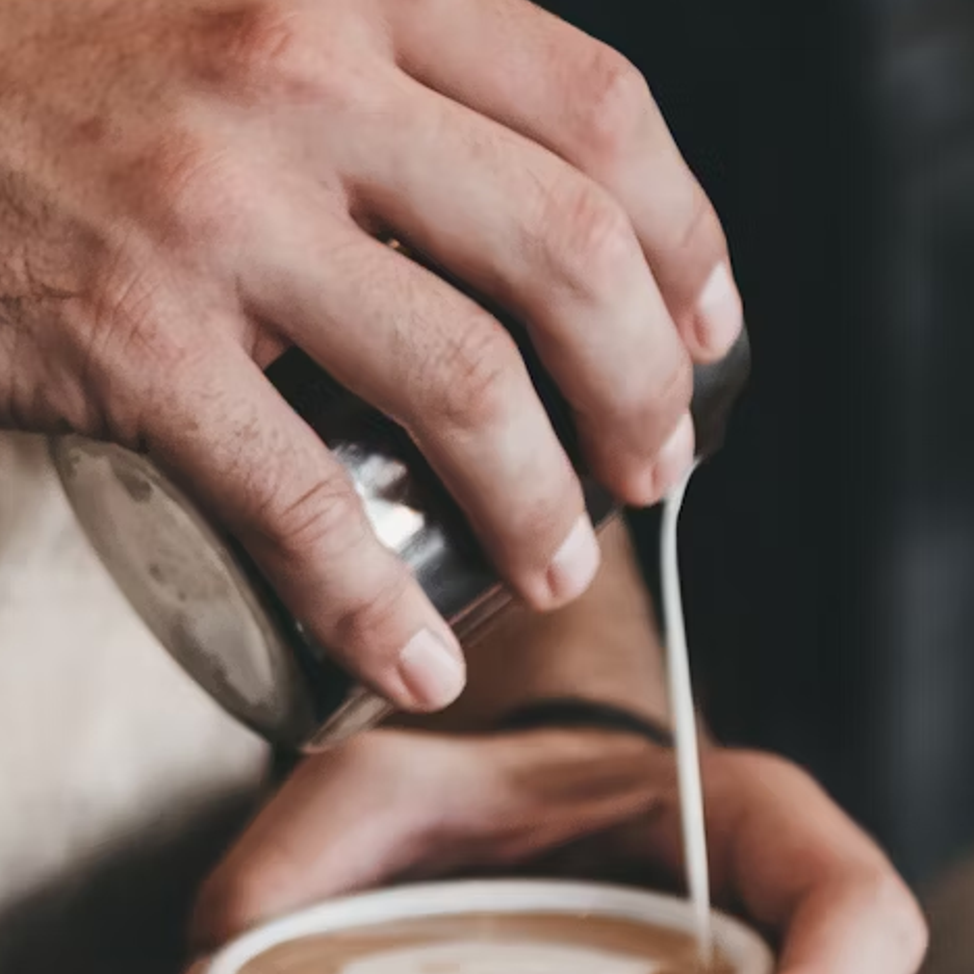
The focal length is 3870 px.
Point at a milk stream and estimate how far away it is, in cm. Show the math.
Position in the image: (683, 735)
Edges: (679, 479), (706, 964)
Size in pixels = sqrt((706 - 679)**2 + (964 - 479)**2) = 486 px
Physical size ~ 8.7 cm
Distance from the camera = focal length * physical size / size in pixels = 3870 * 8.7 / 486 = 69.3 cm
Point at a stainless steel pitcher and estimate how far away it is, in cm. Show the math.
Position in the image: (236, 594)
Edges: (130, 604), (727, 429)
Size in pixels = sqrt((727 - 130)**2 + (604 - 429)**2) = 622 px
Physical size ~ 9.8 cm
Distance from the camera = focal length * physical size / size in pixels = 3870 * 9.8 / 622 = 61.0 cm
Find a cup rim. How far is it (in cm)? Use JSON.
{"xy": [483, 900], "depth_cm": 72.3}
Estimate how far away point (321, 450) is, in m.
0.578
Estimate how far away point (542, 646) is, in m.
0.815
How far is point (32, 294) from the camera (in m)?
0.578
